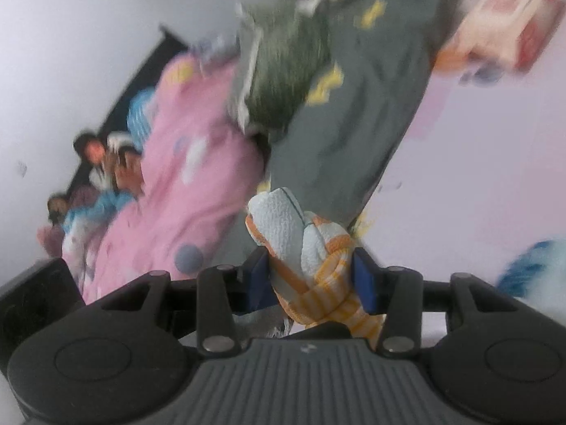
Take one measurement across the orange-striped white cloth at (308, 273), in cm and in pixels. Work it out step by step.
Physical span ≈ 3.6 cm
Endpoints: (273, 288), (351, 255)
Apparent span = √((351 - 273)² + (288 - 255)²) = 85 px
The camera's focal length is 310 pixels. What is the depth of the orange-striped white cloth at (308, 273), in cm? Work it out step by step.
Depth = focal length · physical span / apparent span = 310 · 3.6 / 85 = 13.1 cm
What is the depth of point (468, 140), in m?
0.322
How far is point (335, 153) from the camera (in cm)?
40.8
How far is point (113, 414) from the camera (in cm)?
3.3
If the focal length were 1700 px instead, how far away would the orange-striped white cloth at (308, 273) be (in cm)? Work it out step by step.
Depth = focal length · physical span / apparent span = 1700 · 3.6 / 85 = 72.0 cm
